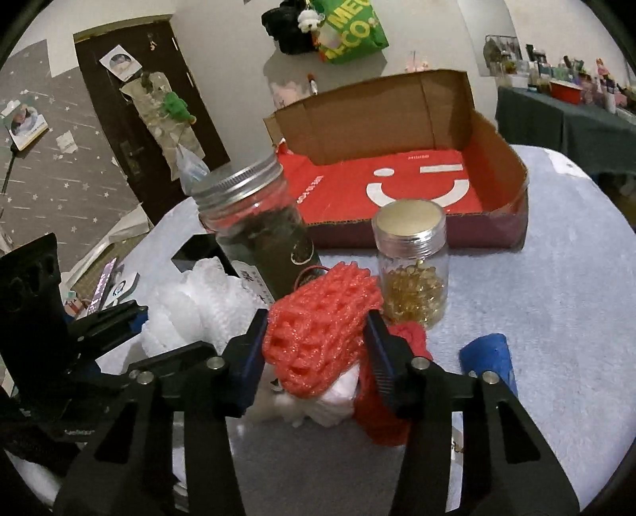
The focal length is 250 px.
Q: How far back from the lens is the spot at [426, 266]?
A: The distance from the camera to the spot at [426, 266] is 11.7 cm.
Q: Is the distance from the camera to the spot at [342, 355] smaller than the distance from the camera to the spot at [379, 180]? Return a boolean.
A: True
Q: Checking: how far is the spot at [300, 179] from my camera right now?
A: Measured from the camera, the spot at [300, 179] is 42.5 cm away.
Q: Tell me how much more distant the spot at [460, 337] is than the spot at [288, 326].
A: From the camera, the spot at [460, 337] is more distant than the spot at [288, 326] by 3.0 cm.
